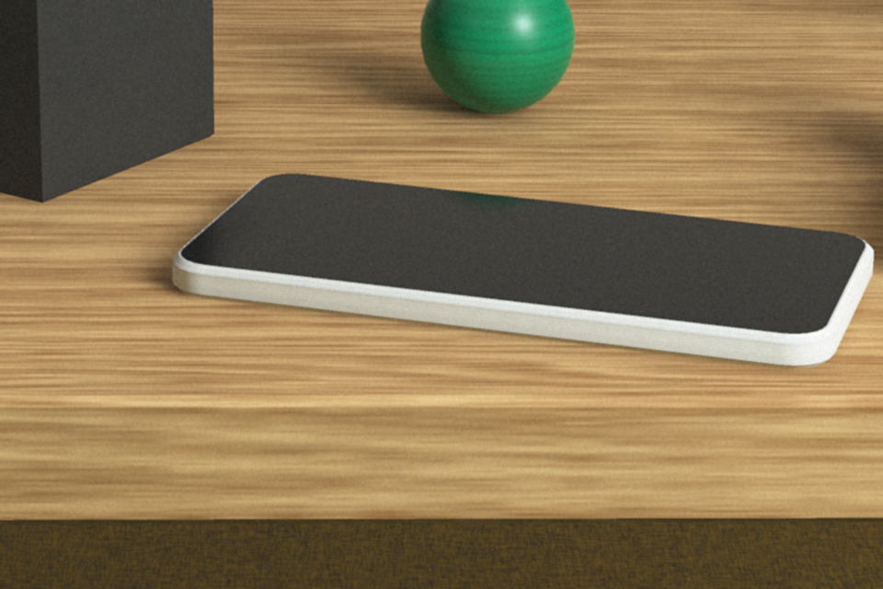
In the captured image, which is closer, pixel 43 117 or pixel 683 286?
pixel 683 286

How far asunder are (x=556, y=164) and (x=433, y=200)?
65 millimetres

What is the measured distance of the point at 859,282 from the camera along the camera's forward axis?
69.3cm

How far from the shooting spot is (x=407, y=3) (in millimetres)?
947

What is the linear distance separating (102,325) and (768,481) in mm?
153

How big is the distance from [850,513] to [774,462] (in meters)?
0.021

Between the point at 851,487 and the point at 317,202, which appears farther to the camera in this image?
the point at 317,202

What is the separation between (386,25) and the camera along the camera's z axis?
92.2 centimetres

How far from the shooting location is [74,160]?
76.3 cm

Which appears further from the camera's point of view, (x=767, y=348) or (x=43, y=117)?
(x=43, y=117)

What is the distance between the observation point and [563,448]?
0.645 m

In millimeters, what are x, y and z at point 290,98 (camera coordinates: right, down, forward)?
(-43, -55, 846)

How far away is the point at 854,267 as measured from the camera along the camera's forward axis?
2.290ft

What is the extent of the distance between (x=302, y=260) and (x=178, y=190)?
0.083 metres

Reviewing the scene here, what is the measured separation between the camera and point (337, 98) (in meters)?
0.848

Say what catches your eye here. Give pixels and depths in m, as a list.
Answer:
- phone [533, 269]: 0.693 m

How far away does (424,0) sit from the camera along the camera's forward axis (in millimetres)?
951

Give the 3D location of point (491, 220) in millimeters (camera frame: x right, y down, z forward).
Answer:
(12, -18, 725)
